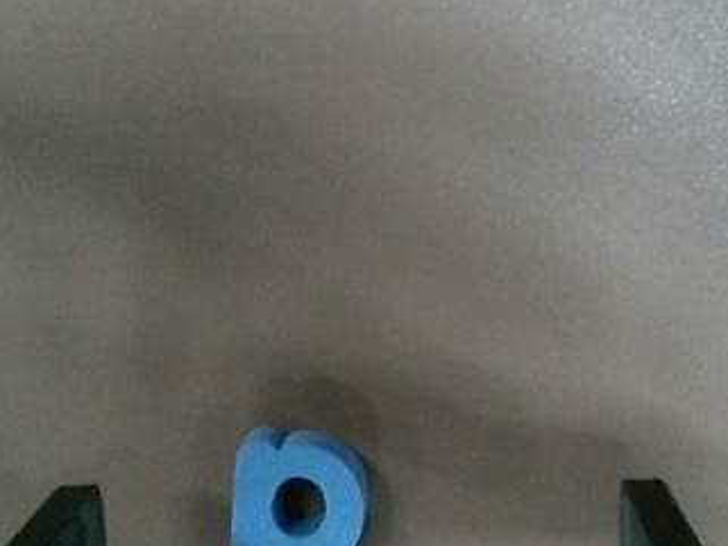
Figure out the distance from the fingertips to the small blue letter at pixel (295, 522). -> About 0.013m.
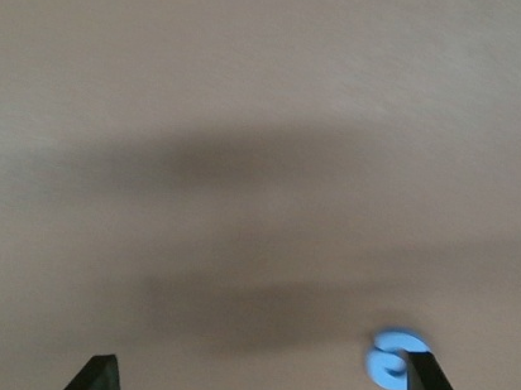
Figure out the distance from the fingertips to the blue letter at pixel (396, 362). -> About 0.110m.
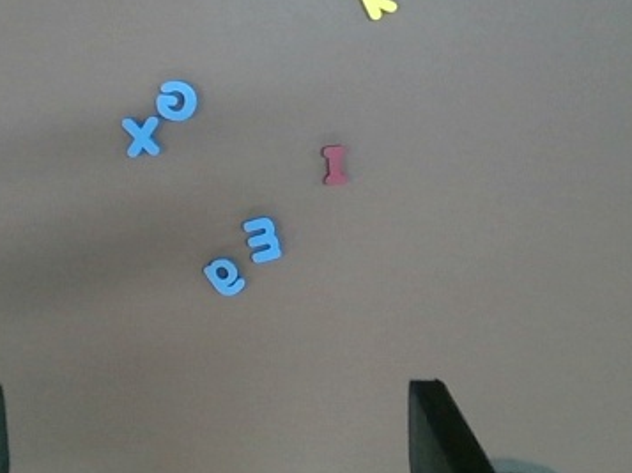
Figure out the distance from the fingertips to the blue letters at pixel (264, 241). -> About 0.406m.
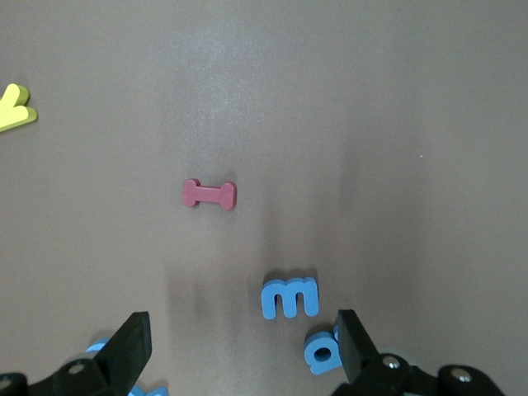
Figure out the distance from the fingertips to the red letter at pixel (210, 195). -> About 0.075m.
